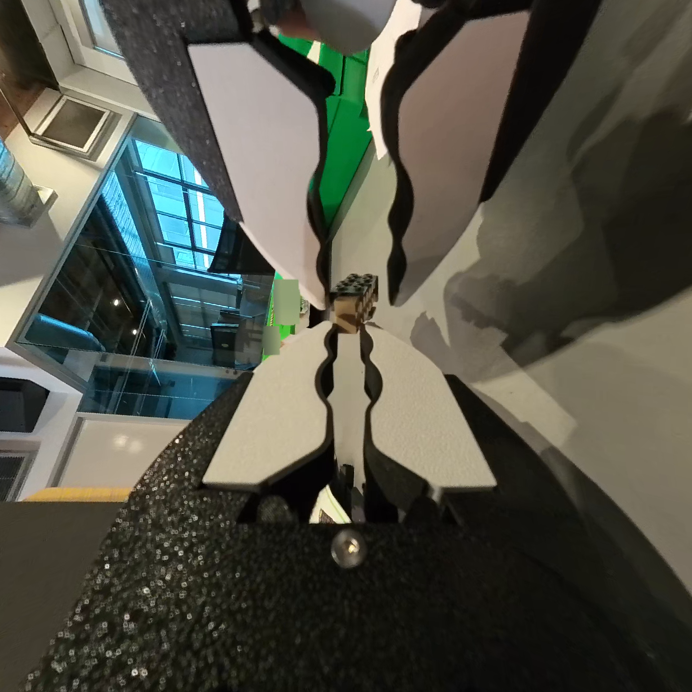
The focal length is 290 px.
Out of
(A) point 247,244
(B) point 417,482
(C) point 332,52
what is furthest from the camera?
(A) point 247,244

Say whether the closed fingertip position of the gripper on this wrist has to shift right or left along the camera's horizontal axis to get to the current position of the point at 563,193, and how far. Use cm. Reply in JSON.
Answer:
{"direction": "right", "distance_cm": 8.1}

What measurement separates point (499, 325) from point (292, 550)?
11.7cm

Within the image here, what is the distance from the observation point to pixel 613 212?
92 millimetres

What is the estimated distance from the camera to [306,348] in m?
0.108

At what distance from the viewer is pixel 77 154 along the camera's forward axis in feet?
9.266

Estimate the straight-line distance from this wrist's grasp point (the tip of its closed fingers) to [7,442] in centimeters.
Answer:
439.7

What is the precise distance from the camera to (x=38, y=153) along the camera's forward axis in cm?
273.9

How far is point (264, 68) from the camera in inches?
2.50

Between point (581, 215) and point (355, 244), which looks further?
point (355, 244)

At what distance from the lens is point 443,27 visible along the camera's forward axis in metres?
0.062

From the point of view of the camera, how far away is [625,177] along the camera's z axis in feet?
0.295

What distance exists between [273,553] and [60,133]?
175.80 inches

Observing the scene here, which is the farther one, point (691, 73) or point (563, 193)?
point (563, 193)

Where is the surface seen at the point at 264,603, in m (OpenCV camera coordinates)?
(-0.012, 0.038, 0.043)

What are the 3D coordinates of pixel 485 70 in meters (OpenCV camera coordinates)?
(0.031, -0.061, 0.065)

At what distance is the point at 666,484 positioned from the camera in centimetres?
7.1

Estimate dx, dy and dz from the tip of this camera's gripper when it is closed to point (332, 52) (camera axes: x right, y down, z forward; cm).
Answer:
(-1.6, -30.1, 16.3)

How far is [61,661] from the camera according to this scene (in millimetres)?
41

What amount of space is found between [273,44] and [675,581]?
0.503ft

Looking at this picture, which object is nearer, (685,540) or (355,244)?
(685,540)

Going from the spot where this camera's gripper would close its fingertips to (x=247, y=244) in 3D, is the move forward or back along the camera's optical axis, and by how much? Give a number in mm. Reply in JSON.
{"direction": "forward", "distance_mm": 1236}

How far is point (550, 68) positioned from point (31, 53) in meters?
4.874

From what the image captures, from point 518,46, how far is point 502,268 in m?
0.082

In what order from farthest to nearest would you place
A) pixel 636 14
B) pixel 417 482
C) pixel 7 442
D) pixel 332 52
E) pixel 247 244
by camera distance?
pixel 7 442, pixel 247 244, pixel 332 52, pixel 636 14, pixel 417 482

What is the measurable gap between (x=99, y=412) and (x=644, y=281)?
14.905 feet

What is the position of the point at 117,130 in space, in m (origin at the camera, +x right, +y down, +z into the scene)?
(-2.466, -2.330, 3.136)
